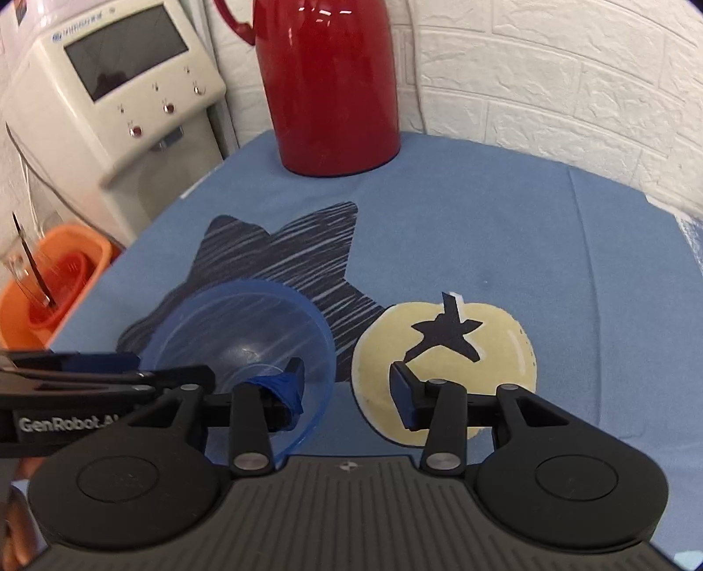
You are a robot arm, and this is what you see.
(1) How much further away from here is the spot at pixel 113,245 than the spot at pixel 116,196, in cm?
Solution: 7.1 centimeters
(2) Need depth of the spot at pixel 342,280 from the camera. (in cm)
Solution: 21.9 centimeters
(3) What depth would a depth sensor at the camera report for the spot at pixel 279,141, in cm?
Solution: 31.6 centimeters
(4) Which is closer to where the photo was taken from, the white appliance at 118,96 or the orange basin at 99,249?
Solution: The white appliance
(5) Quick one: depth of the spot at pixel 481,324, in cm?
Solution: 18.5 centimeters
